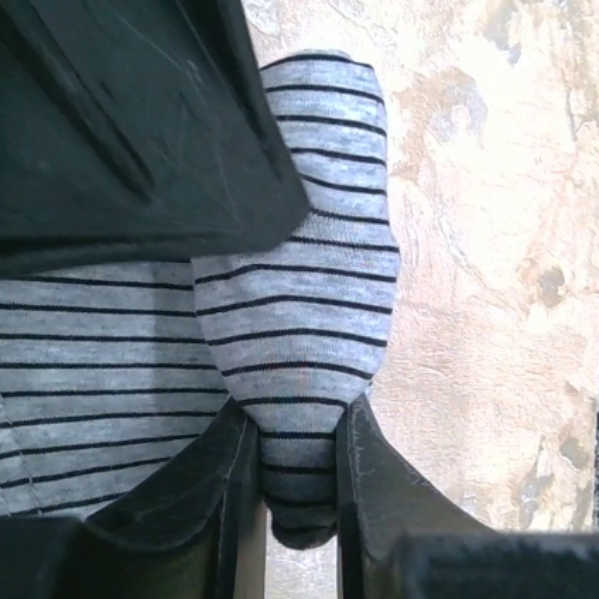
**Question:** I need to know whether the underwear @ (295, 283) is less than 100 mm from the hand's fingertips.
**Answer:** Yep

